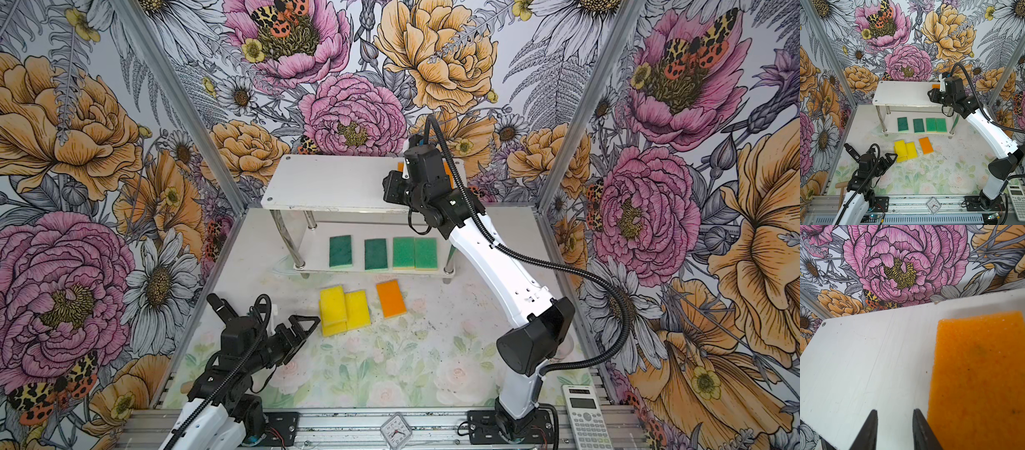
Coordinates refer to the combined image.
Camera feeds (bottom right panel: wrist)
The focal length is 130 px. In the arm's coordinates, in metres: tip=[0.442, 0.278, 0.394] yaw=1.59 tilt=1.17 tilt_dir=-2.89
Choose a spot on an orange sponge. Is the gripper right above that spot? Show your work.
Orange sponge: pixel (981, 370)
Spot straight below the gripper: (911, 422)
Error right in the picture: about 0.067 m
Error up in the picture: about 0.024 m
Picture right, in the arm's axes = (cos(yaw), sin(yaw)) = (cos(1.59), sin(1.59)) = (-0.019, 1.000)
Picture up, in the arm's axes = (-sin(yaw), cos(yaw)) = (-1.000, -0.019)
Move = error right * picture right + error up * picture up = 0.067 * (-0.019, 1.000) + 0.024 * (-1.000, -0.019) = (-0.025, 0.067) m
Goal = tip + move = (0.442, 0.278) + (-0.025, 0.067) = (0.417, 0.345) m
Length of the move = sqrt((-0.025)^2 + 0.067^2) = 0.072 m
Lined up (within 0.02 m)? 0.072 >= 0.02, so no
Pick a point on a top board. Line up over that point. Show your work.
Top board: pixel (864, 361)
Spot straight below the gripper: (911, 422)
Error right in the picture: about -0.069 m
Error up in the picture: about 0.079 m
Picture right, in the arm's axes = (cos(yaw), sin(yaw)) = (cos(1.59), sin(1.59)) = (-0.019, 1.000)
Picture up, in the arm's axes = (-sin(yaw), cos(yaw)) = (-1.000, -0.019)
Move = error right * picture right + error up * picture up = -0.069 * (-0.019, 1.000) + 0.079 * (-1.000, -0.019) = (-0.078, -0.071) m
Goal = tip + move = (0.442, 0.278) + (-0.078, -0.071) = (0.364, 0.207) m
Length of the move = sqrt((-0.078)^2 + (-0.071)^2) = 0.105 m
Lined up before the move (within 0.02 m)? 0.105 >= 0.02, so no
